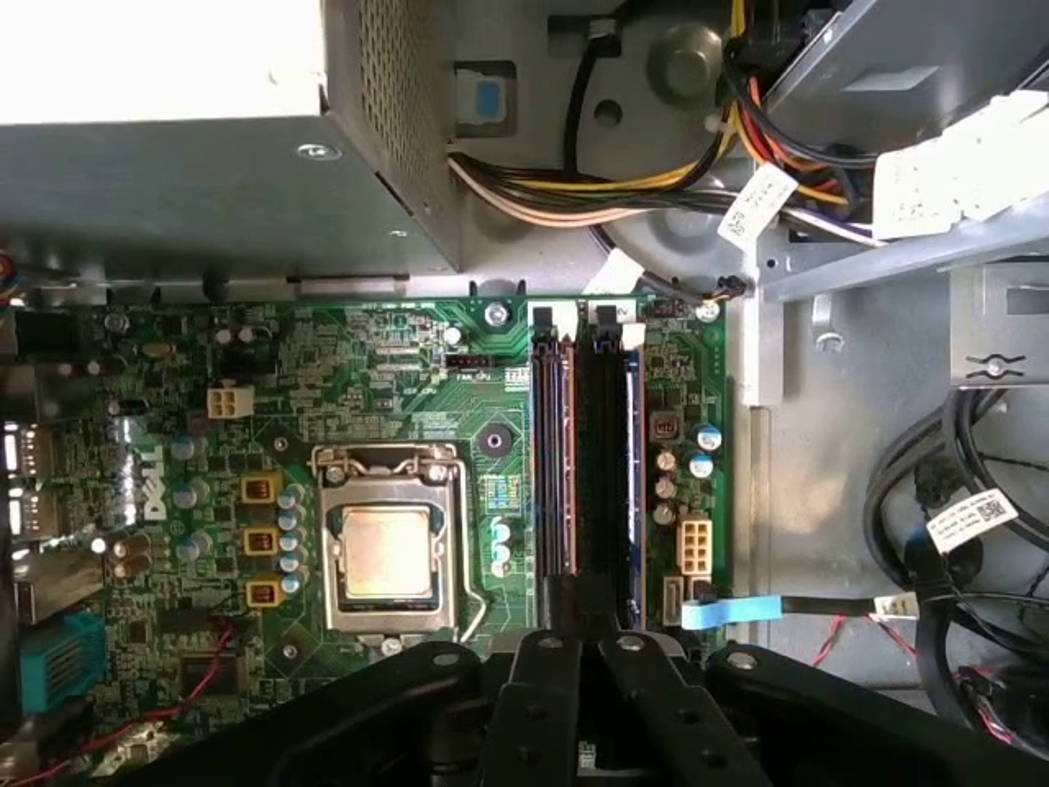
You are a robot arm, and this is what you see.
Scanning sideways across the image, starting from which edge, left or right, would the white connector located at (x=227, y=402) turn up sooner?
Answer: left
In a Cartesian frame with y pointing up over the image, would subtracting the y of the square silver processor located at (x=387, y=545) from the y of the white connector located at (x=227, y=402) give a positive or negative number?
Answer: positive
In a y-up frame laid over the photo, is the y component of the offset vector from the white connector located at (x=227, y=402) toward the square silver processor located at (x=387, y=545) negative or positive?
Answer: negative
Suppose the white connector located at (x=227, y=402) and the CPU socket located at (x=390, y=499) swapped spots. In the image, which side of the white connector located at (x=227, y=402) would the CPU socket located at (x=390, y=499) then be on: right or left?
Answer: left
